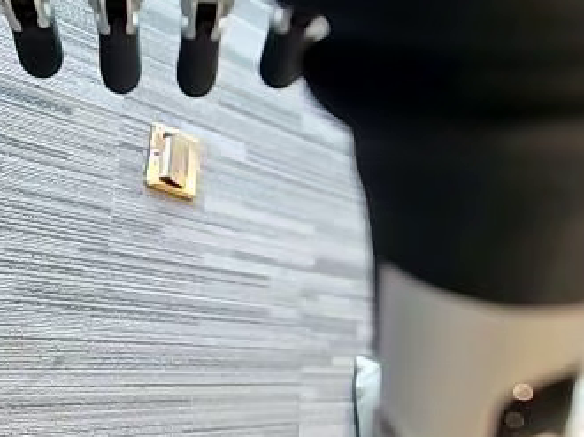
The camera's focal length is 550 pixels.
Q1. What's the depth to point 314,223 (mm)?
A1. 1178

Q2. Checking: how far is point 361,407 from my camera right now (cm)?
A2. 127.7

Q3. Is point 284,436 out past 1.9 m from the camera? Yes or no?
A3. No

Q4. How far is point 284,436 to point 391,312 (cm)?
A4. 107.6

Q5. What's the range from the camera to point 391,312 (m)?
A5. 0.077

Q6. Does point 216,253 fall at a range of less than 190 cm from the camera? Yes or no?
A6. Yes

